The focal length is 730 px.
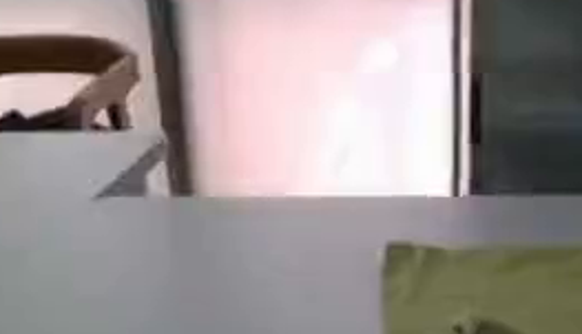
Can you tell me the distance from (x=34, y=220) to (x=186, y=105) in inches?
49.22

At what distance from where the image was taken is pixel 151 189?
195.7 centimetres

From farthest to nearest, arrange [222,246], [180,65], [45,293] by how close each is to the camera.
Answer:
[180,65] > [222,246] > [45,293]

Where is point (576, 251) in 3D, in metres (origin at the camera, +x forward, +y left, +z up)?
(0.497, -0.204, -0.060)

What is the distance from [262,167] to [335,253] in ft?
4.46

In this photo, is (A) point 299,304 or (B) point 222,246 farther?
(B) point 222,246

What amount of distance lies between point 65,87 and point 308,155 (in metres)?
0.60

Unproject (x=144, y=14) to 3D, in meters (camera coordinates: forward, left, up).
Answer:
(1.838, 0.337, 0.365)

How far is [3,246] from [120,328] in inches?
6.93

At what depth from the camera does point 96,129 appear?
156.5 cm

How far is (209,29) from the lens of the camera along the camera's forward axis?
5.927 feet

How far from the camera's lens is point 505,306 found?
1.438ft

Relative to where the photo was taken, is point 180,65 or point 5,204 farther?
point 180,65

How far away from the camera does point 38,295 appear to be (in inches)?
20.17

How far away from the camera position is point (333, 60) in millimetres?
1758

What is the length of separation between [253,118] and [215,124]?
0.10m

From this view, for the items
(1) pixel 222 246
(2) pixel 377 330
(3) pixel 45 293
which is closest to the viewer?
(2) pixel 377 330

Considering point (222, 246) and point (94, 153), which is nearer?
point (222, 246)

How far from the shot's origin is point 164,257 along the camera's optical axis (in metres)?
0.55

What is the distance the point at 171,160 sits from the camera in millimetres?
1922

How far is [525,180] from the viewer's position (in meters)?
1.50

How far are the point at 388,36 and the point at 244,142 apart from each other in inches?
17.78

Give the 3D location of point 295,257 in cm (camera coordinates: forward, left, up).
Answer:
(53.2, -0.5, -6.5)
